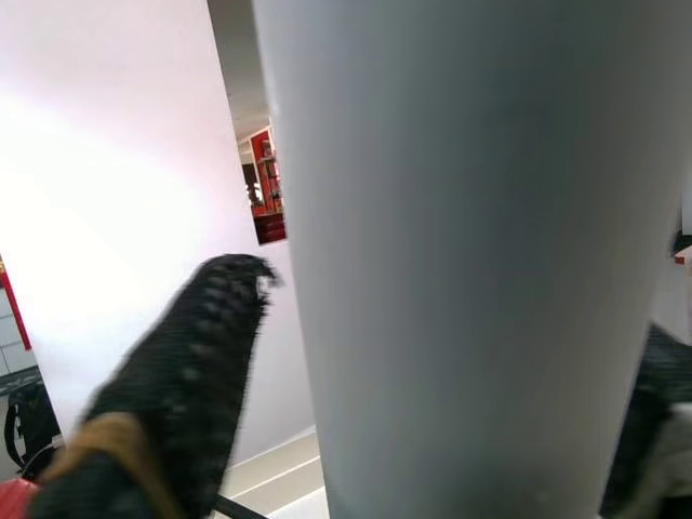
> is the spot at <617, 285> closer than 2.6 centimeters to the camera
No
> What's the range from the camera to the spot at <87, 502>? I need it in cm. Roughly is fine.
6 centimeters
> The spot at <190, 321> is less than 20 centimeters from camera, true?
Yes
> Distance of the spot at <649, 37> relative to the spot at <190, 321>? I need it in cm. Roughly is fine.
7 centimeters
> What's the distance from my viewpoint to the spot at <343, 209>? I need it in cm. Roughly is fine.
5 centimeters
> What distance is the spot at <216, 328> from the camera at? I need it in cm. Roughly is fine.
7 centimeters
